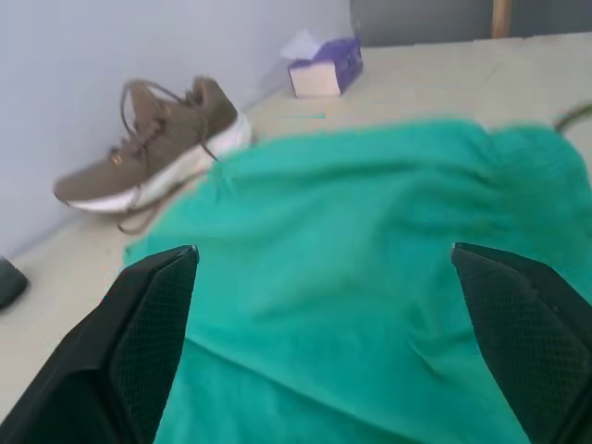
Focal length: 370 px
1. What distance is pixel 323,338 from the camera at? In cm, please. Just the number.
21.9
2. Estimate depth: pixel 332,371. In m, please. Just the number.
0.202
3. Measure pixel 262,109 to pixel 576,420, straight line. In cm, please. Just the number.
67.3
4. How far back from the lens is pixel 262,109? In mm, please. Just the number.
678
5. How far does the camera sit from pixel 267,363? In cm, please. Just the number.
21.7
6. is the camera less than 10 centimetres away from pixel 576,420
yes
